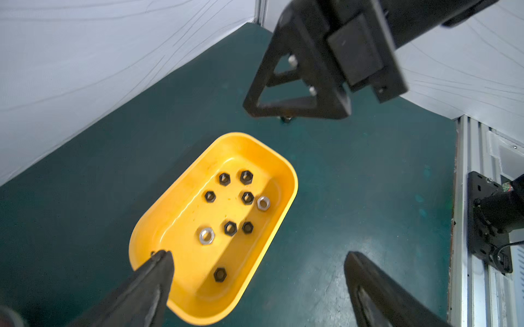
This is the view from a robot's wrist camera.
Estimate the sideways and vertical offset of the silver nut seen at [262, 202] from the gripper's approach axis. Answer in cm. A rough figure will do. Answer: Right 1 cm, down 13 cm.
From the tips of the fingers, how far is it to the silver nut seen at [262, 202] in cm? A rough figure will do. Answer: 25 cm.
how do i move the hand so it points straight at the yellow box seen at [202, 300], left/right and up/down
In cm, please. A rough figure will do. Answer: Left 8 cm, down 20 cm.
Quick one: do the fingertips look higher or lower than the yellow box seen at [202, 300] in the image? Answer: Higher.
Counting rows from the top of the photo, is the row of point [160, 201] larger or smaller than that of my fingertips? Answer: Smaller.
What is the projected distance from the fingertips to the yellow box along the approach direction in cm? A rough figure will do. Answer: 8 cm.
